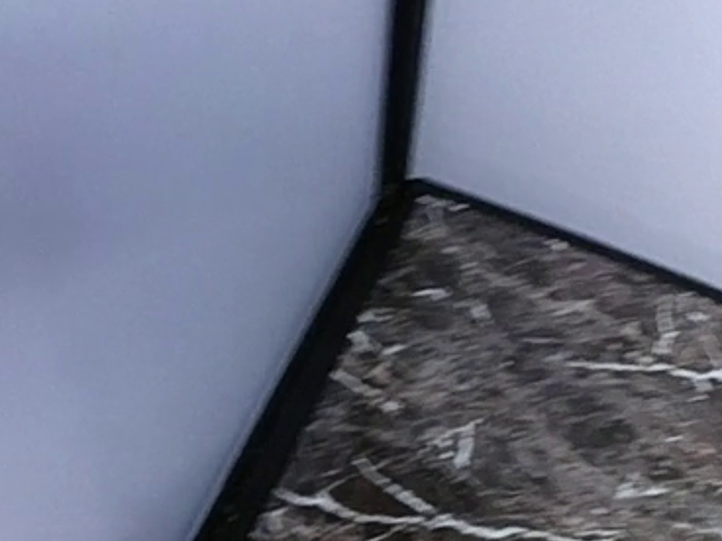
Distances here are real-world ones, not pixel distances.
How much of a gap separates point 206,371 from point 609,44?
1.382ft

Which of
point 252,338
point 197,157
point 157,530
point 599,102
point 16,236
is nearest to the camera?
point 16,236

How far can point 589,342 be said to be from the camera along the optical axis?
0.619 m

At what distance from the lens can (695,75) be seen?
0.511 metres

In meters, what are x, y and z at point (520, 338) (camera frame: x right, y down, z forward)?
(0.150, 0.064, 0.621)

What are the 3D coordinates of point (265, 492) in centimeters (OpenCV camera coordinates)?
(-7.9, 18.4, 53.4)

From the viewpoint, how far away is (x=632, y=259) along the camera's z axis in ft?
2.222

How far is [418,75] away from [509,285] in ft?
0.740

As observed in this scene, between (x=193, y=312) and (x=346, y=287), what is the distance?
11.40 inches

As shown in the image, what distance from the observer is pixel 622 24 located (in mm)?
507

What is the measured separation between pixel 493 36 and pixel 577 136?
0.424 feet

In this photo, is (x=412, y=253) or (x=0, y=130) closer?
(x=0, y=130)

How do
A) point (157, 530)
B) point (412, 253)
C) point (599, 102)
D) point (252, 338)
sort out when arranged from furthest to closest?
point (412, 253) → point (599, 102) → point (252, 338) → point (157, 530)

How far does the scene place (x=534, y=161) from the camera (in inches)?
26.29

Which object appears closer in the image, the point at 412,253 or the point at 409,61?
the point at 409,61

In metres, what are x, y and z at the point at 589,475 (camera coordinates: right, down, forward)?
(0.198, 0.179, 0.545)

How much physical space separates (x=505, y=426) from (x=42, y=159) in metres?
0.454

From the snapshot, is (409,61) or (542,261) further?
(542,261)

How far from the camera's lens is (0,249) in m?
0.227

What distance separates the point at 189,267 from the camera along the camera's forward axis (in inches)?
15.31

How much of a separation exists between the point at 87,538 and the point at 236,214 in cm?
22.4

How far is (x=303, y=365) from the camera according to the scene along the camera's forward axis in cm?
62.5

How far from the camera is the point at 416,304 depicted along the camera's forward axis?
63.8cm
